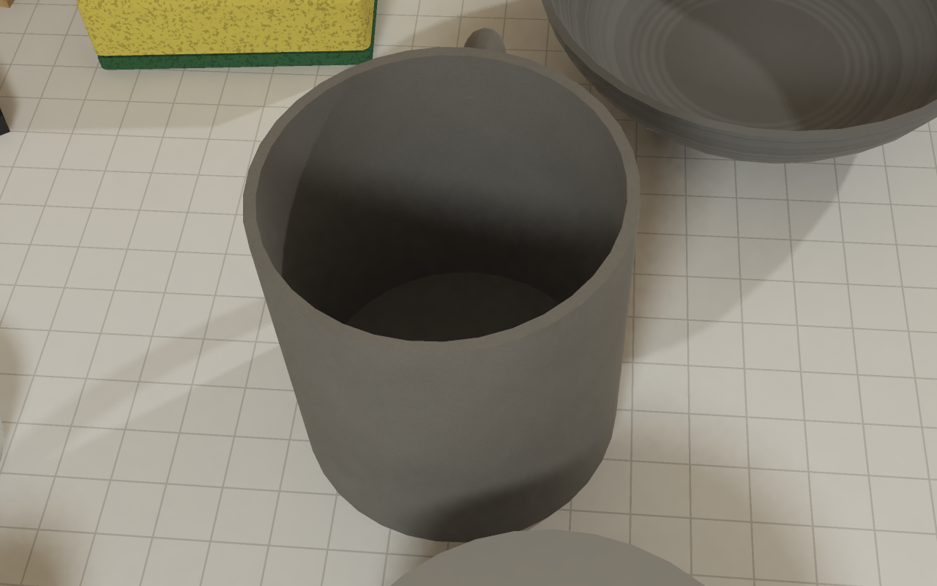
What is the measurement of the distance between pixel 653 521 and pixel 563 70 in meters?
0.175

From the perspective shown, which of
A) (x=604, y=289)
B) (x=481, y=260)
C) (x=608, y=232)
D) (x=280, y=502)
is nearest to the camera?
(x=604, y=289)

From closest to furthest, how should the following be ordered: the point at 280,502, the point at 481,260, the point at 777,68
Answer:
the point at 280,502 → the point at 481,260 → the point at 777,68

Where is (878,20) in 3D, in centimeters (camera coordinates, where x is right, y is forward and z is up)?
(14.5, 43.0, 9.7)

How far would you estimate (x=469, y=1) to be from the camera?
18.00 inches

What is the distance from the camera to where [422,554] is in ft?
1.082

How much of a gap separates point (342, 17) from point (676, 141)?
0.125 metres

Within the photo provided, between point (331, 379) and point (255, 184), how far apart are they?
0.161 feet

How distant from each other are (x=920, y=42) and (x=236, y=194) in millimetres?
238

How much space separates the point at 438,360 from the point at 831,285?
17.0 cm

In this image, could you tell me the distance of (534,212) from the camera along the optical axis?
0.345 metres

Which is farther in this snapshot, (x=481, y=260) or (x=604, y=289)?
(x=481, y=260)

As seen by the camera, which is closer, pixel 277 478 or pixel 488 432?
pixel 488 432

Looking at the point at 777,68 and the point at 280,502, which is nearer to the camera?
the point at 280,502

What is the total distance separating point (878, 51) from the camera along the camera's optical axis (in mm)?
425

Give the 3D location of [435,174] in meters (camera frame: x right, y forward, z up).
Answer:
(-0.009, 0.341, 0.033)

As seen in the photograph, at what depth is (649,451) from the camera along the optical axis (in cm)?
34.5

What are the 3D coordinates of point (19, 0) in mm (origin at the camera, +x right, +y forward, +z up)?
(-174, 469, 113)

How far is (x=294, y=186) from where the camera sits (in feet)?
1.010

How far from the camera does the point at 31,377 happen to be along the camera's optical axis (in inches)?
14.50

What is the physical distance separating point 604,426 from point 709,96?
146mm

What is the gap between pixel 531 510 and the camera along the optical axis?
325 millimetres

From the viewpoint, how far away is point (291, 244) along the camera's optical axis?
0.316 meters
